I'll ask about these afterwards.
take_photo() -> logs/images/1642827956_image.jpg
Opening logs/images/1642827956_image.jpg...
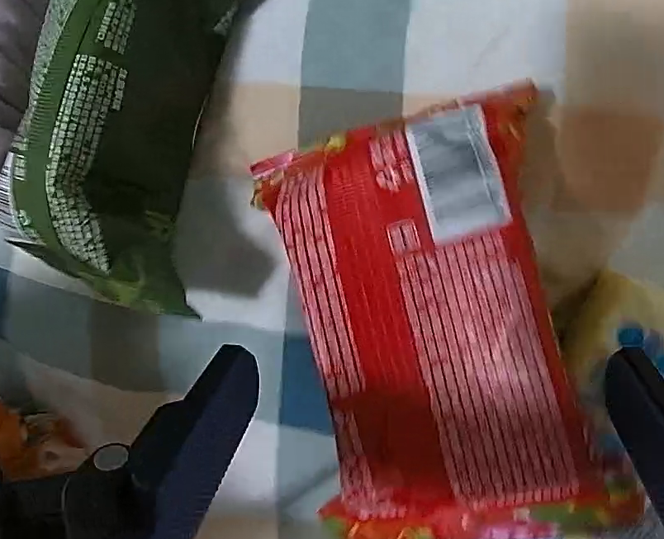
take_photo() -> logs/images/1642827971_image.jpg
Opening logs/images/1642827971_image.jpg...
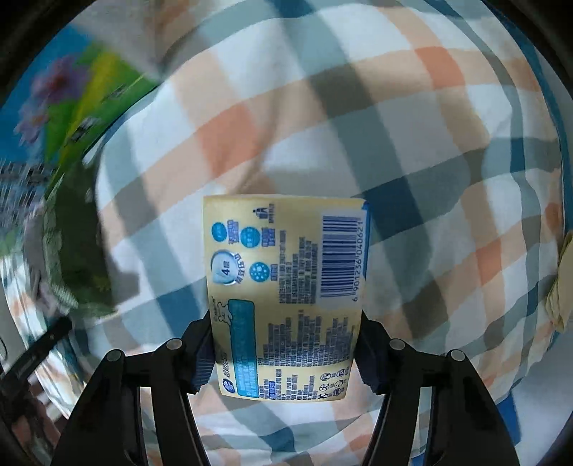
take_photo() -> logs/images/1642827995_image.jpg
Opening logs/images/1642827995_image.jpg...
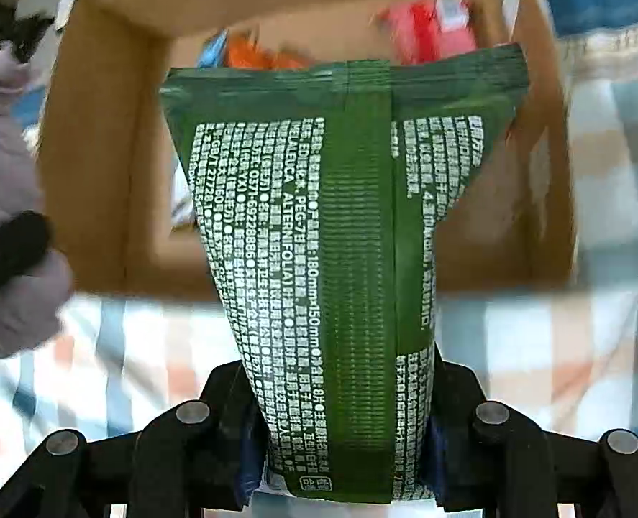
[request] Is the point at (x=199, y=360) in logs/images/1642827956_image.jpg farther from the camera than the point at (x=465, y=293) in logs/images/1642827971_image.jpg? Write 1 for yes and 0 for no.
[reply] 1
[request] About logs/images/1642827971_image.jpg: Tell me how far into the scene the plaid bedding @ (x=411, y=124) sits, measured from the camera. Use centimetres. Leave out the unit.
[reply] 9.1
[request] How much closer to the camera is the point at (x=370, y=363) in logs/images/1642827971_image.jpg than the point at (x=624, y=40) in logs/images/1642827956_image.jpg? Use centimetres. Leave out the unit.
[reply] 4.4
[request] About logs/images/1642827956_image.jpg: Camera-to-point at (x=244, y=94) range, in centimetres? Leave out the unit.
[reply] 14.7
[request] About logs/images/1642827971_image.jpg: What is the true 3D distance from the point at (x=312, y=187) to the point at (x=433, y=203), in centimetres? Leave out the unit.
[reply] 6.8
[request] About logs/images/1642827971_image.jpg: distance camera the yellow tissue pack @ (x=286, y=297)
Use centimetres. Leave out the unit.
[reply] 7.8
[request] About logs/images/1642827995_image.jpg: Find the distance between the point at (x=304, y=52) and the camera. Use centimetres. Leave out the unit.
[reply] 32.9
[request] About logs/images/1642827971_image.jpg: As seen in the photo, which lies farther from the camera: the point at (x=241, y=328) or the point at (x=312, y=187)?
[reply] point at (x=312, y=187)
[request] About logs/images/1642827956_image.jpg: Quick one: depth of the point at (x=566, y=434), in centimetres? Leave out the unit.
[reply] 10.1
